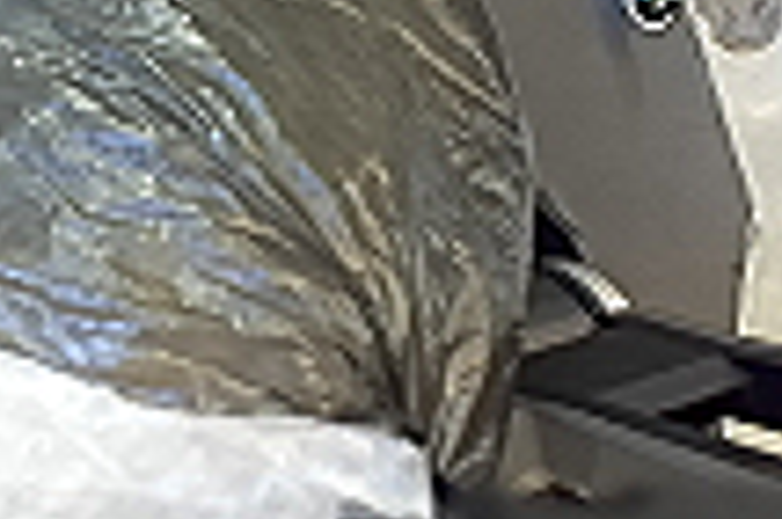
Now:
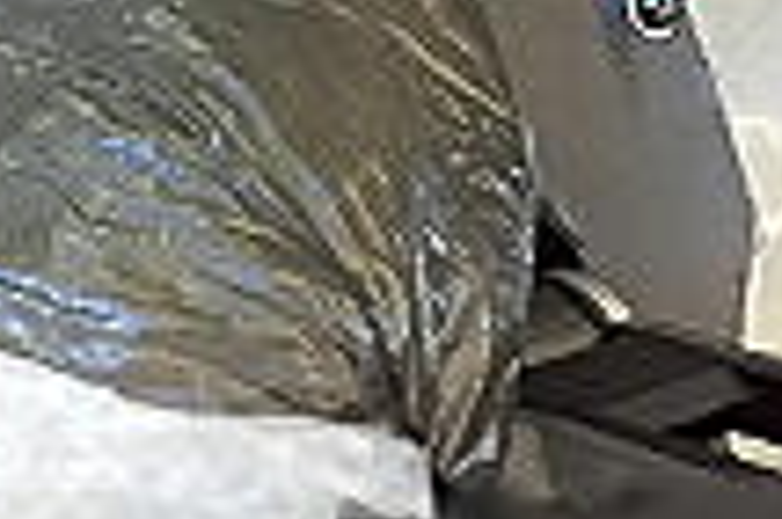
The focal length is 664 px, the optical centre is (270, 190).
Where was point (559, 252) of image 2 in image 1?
[556, 243]
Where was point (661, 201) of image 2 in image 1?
[658, 193]
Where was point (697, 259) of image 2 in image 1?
[694, 251]
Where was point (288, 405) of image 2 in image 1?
moved
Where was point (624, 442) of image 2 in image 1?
[622, 427]
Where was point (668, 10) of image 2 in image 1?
[665, 3]
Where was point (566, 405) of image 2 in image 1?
[559, 395]
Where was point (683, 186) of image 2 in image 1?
[680, 179]
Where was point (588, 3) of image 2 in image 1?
out of view
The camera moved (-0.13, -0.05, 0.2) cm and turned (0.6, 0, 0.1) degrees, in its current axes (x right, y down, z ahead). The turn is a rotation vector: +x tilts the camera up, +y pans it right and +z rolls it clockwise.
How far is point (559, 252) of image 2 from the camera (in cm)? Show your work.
Match in image 1: (556, 243)
Lens distortion: small
With the camera's turn undone = (556, 243) rotated by (-0.6, 0, -0.1) degrees = (556, 250)
Shift in x = 556 - 559 = -3 px, too small to triangulate
Depth by eye ≈ 43.1 cm
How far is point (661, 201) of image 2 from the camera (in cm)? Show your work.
Match in image 1: (658, 193)
Lens distortion: small
With the camera's turn undone = (658, 193) rotated by (-0.6, 0, -0.1) degrees = (658, 199)
Shift in x = 658 - 661 = -3 px, too small to triangulate
Depth by eye ≈ 53.2 cm
